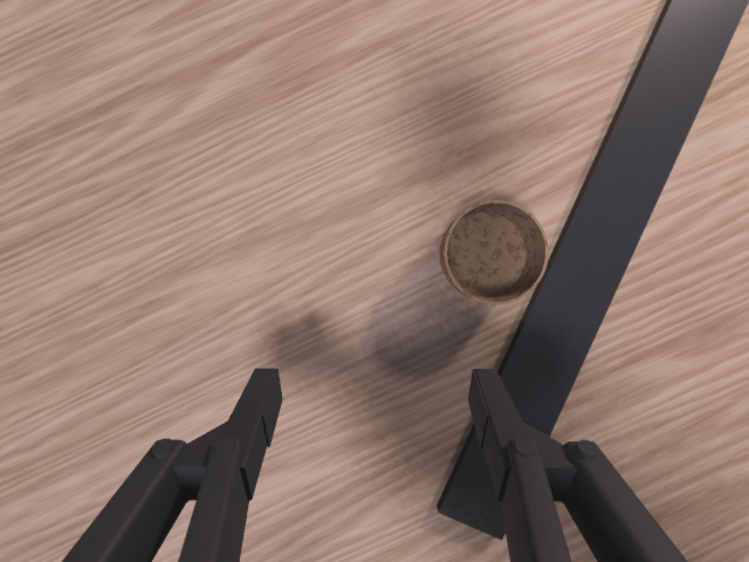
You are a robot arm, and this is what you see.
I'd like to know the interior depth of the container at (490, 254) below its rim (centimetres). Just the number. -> 1.6
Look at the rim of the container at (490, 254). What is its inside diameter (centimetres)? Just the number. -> 3.7
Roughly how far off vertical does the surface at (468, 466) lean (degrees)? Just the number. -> 89
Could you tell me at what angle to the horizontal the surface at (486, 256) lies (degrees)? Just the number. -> 0
